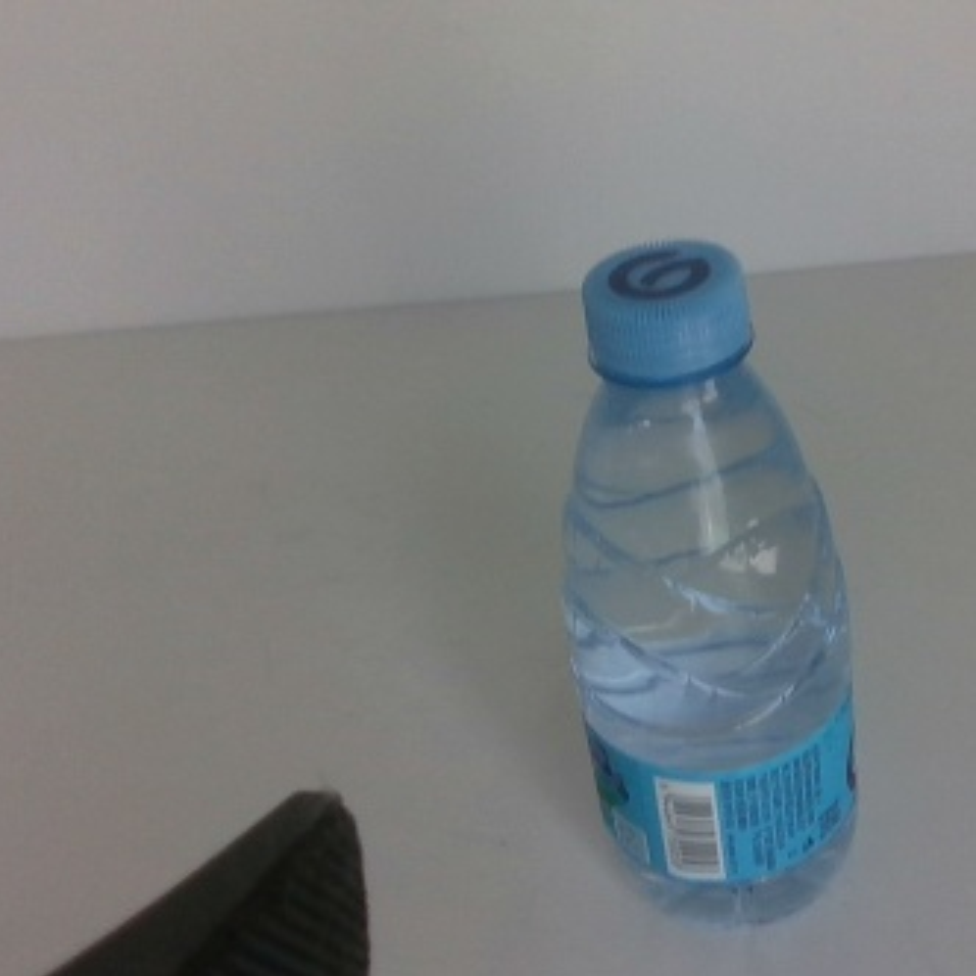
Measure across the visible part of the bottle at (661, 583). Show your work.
Actual size ≈ 6.1 cm
Opposite edges: (561, 593), (842, 565)
Size in the image = √((842 - 561)² + (593 - 565)²) = 282 px
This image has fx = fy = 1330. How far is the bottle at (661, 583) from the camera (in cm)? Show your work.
Depth = focal length × actual size / size in the image = 1330 × 6.1 / 282 = 28.8 cm
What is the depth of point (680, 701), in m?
0.28
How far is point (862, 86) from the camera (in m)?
0.56
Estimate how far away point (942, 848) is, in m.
0.34
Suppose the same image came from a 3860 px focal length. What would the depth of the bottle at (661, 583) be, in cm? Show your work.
Depth = focal length × actual size / size in the image = 3860 × 6.1 / 282 = 83.5 cm
